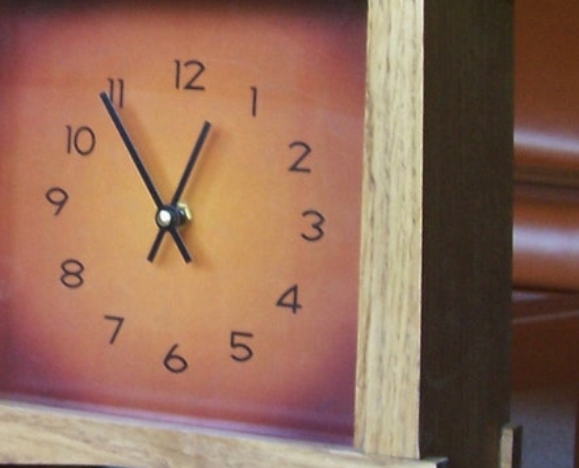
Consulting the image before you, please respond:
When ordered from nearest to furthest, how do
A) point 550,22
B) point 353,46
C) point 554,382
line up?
1. point 353,46
2. point 554,382
3. point 550,22

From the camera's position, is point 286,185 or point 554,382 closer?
point 286,185

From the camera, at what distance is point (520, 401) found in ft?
2.74

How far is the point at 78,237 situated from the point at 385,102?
12 centimetres

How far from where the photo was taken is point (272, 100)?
1.61 feet

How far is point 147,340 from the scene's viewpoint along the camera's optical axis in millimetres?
512

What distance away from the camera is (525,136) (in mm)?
2416

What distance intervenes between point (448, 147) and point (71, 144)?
0.42ft

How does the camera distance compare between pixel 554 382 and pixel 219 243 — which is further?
pixel 554 382

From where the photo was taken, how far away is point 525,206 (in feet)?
7.20

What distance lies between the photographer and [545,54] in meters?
2.45

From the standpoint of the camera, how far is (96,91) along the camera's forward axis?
0.52 metres

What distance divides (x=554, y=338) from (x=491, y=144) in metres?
0.61

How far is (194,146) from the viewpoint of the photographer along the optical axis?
1.64ft

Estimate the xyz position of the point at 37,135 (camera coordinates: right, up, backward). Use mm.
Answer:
(-84, 33, -534)

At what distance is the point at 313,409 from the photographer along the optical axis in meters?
0.48

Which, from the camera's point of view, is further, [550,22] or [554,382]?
[550,22]

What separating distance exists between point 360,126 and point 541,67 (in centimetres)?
200

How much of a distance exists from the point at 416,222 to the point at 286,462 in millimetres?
80

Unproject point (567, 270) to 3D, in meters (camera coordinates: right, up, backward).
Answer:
(0.36, -0.05, -2.13)

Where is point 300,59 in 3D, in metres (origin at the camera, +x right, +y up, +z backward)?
(0.00, 0.05, -0.49)

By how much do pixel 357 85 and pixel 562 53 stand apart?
2.01m

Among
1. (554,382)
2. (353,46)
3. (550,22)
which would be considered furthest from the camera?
(550,22)
